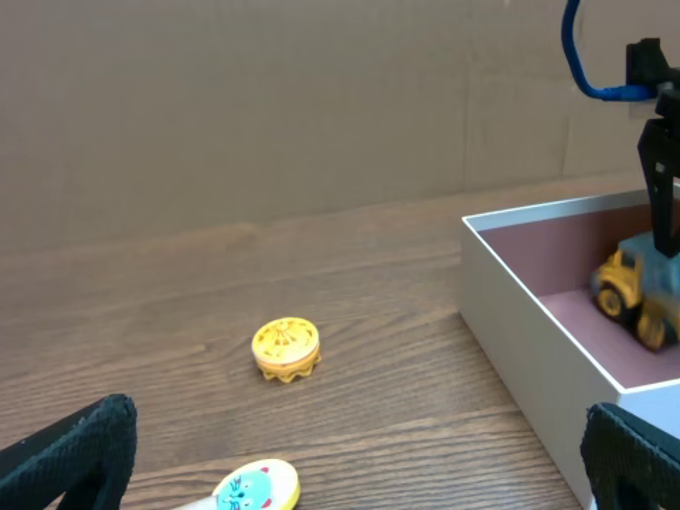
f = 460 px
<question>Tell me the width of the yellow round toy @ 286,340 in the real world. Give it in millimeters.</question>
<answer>About 49 mm</answer>
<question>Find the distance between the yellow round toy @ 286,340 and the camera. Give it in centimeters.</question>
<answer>About 34.8 cm</answer>
